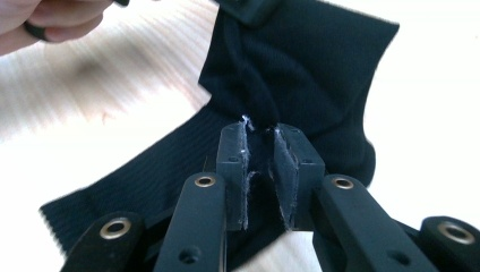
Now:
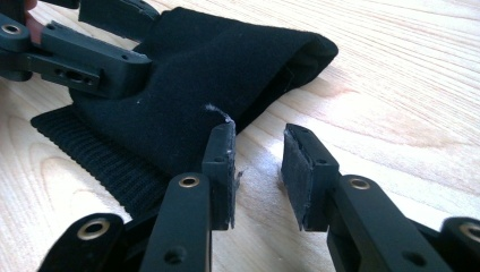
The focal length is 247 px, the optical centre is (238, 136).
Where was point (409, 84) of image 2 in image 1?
out of view
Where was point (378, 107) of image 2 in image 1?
[450, 157]
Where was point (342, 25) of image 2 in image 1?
[417, 68]
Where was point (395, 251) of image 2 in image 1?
on the gripper
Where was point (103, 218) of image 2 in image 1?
on the gripper
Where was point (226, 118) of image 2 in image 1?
moved
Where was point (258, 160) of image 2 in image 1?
hidden
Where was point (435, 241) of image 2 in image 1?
on the gripper
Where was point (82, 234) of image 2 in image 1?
on the gripper
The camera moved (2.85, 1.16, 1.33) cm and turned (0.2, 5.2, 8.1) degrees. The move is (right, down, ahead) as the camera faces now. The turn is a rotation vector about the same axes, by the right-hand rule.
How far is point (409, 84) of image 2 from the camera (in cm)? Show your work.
Match in image 1: out of view, so can't triangulate
Depth ≈ 12.8 cm
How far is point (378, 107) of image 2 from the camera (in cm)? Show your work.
Match in image 1: (450, 157)
Lens distortion: small
With the camera's turn undone = (450, 157) rotated by (-0.2, -5.2, -8.1) degrees = (415, 130)
Shift in x = 415 − 378 = 37 px
Pixels from centre = 415 − 238 = 177 px
Depth = (focal length × move right − pixels from centre × move ahead) / shift = (247 × 2.85 − 177 × 1.33) / 37 = (703.95 − 235.41) / 37 = 468.54 / 37 = 12.7 cm
